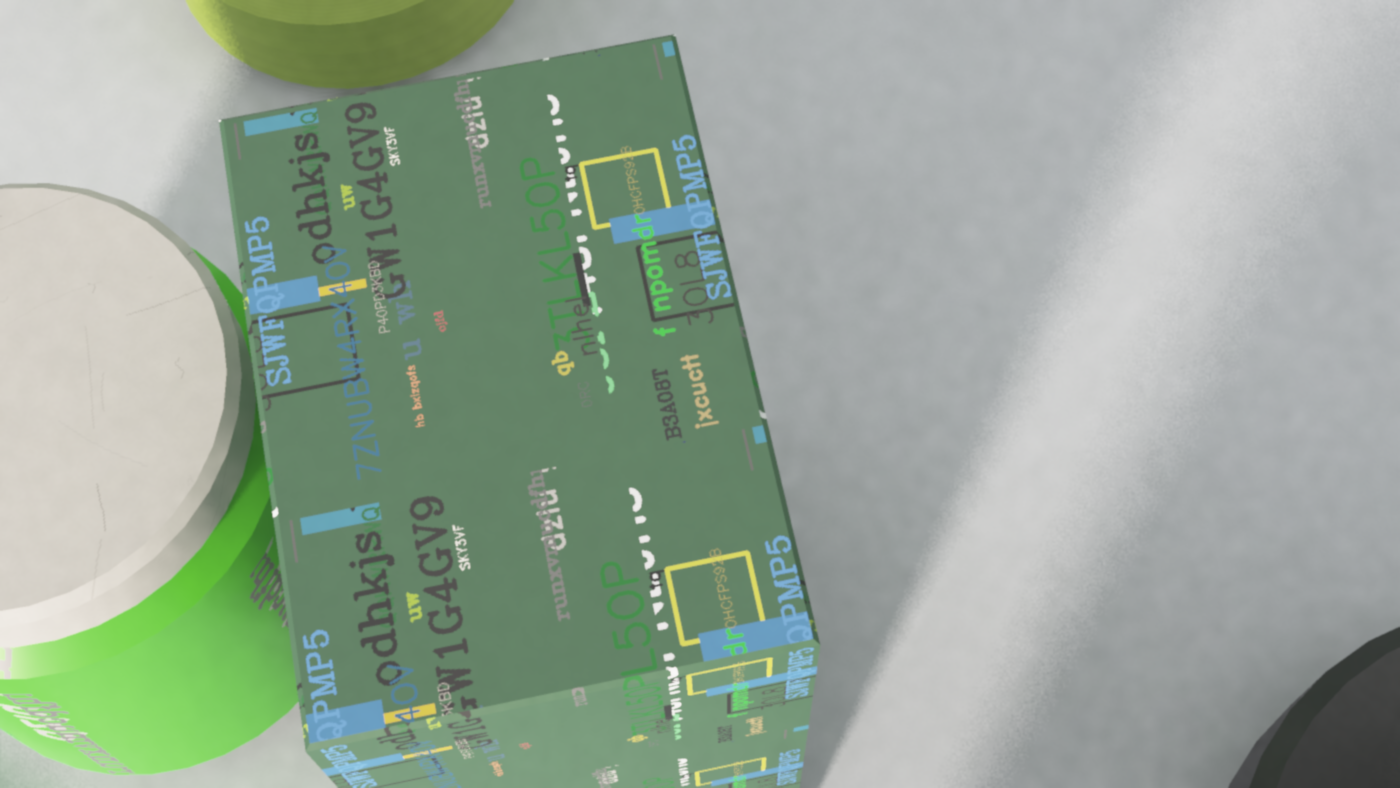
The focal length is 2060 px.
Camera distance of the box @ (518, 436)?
Looks like 11.0 in.

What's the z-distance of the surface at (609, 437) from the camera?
Estimated at 11.0 in.

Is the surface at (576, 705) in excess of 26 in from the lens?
No.

